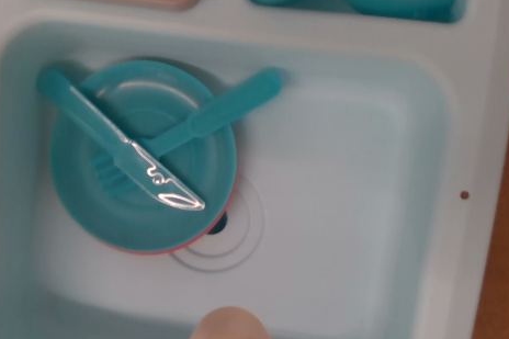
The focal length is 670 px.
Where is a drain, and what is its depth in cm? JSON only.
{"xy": [224, 248], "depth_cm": 36.3}
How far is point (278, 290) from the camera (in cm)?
36.3
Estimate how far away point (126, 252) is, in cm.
36.7
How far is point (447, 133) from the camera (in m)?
0.29
